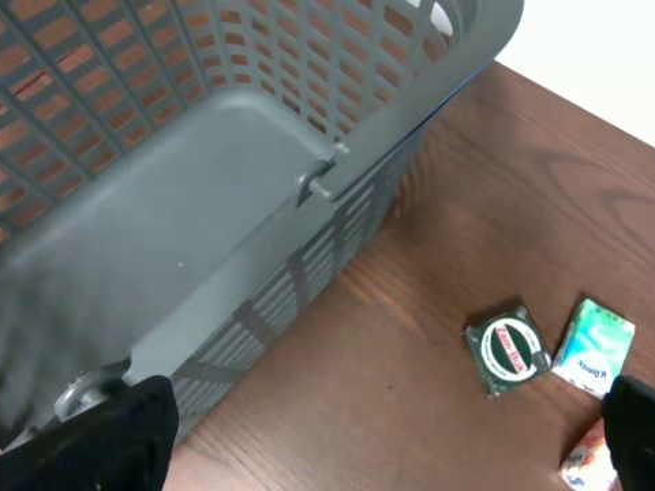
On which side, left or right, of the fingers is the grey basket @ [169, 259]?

left

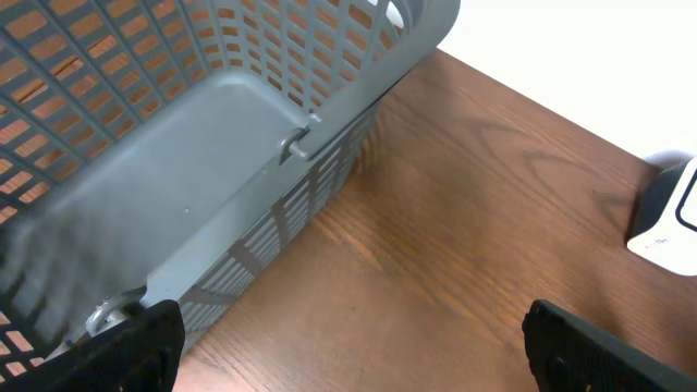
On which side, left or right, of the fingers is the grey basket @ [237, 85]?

left

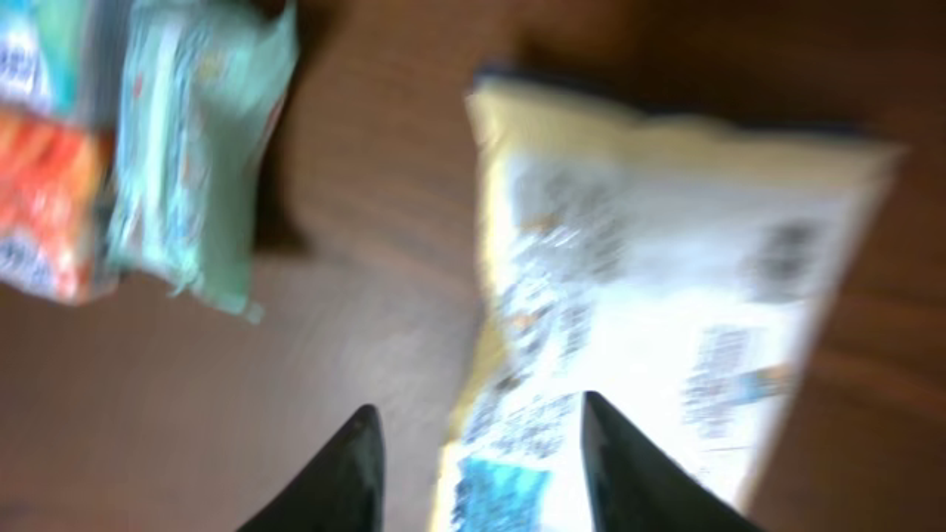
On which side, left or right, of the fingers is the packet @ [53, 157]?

left

